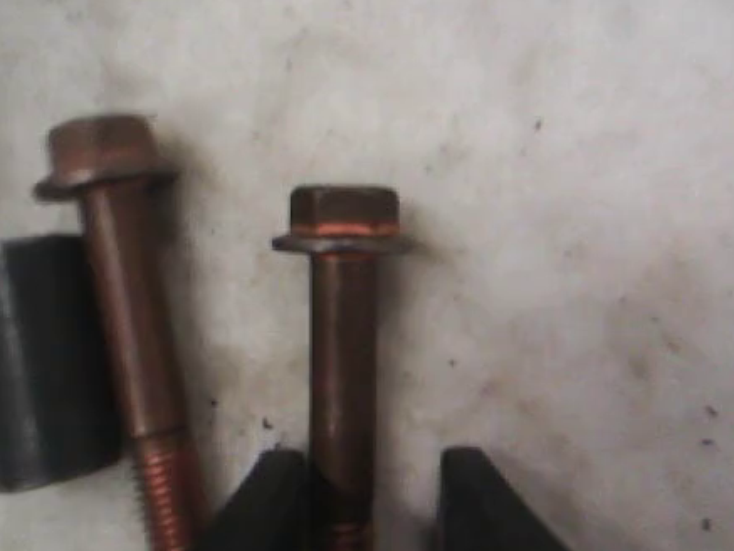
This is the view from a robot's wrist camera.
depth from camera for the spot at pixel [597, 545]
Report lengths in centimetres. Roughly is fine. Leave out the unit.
12
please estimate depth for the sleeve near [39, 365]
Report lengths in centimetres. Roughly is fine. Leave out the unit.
11
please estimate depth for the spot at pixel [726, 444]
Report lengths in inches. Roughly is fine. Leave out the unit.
5
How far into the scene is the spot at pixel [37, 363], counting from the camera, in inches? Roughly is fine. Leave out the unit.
5
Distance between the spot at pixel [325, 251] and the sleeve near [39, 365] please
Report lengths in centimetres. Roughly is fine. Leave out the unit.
4
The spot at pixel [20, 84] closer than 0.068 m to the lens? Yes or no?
no
